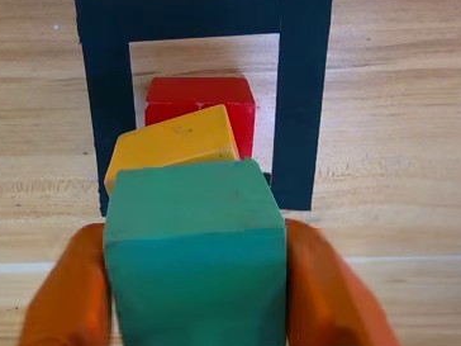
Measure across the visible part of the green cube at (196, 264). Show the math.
True size ~ 4.1 cm
Endpoints: (107, 273), (285, 256)
Size in the image = sqrt((285 - 107)**2 + (273 - 256)**2) = 179 px
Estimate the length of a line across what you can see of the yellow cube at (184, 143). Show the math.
True size ~ 3.9 cm
Endpoints: (111, 162), (232, 131)
Size in the image = sqrt((232 - 111)**2 + (162 - 131)**2) = 125 px
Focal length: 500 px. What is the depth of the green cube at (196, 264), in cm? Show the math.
Distance = focal length * true size / size in the image = 500 * 4.1 / 179 = 11.5 cm
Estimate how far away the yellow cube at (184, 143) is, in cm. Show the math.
Distance = focal length * true size / size in the image = 500 * 3.9 / 125 = 15.6 cm
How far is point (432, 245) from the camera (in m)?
0.25
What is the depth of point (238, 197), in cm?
12.4
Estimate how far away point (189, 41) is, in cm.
20.7
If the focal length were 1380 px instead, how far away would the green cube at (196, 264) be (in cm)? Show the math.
Distance = focal length * true size / size in the image = 1380 * 4.1 / 179 = 31.6 cm
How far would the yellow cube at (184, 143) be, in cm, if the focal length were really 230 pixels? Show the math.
Distance = focal length * true size / size in the image = 230 * 3.9 / 125 = 7.2 cm
